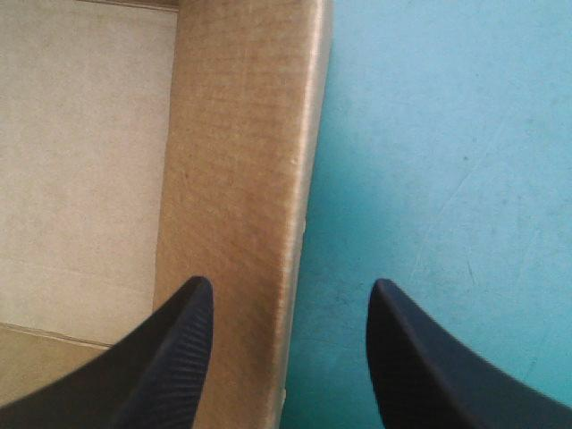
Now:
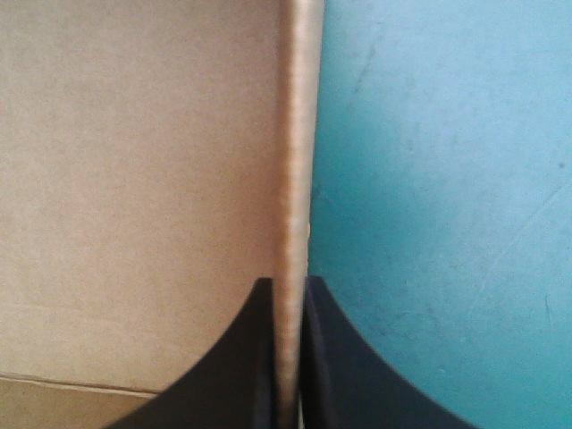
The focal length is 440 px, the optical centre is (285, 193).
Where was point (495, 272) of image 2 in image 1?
[427, 244]
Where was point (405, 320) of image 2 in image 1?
[362, 290]
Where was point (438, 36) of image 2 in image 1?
[365, 69]
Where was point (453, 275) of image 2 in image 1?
[395, 250]
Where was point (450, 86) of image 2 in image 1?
[378, 105]
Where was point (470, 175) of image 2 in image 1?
[400, 170]
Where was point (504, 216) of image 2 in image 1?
[428, 200]
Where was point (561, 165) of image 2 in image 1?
[466, 158]
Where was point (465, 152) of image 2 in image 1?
[394, 153]
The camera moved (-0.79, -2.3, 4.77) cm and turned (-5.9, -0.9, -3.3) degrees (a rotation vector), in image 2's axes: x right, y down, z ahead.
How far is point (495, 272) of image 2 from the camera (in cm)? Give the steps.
Match in image 1: (427, 244)
Lens distortion: small
Without the rotation = (427, 244) rotated by (5.9, 0.9, 3.3) degrees = (432, 207)
Parallax in y = 207 - 272 = -65 px
Pixels from centre = 207 - 193 = 14 px
Depth = (focal length · move down - pixels from centre · move ahead) / parallax = (440 · (-2.3) - 14 · 4.77) / (-65) = (-1012 - 66.78) / (-65) = -1078.78 / (-65) = 16.6 cm
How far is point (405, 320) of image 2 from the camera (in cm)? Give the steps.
Match in image 1: (362, 290)
Lens distortion: small
Without the rotation = (362, 290) rotated by (5.9, 0.9, 3.3) degrees = (363, 248)
Parallax in y = 248 - 320 = -72 px
Pixels from centre = 248 - 193 = 55 px
Depth = (focal length · move down - pixels from centre · move ahead) / parallax = (440 · (-2.3) - 55 · 4.77) / (-72) = (-1012 - 262.35) / (-72) = -1274.35 / (-72) = 17.7 cm
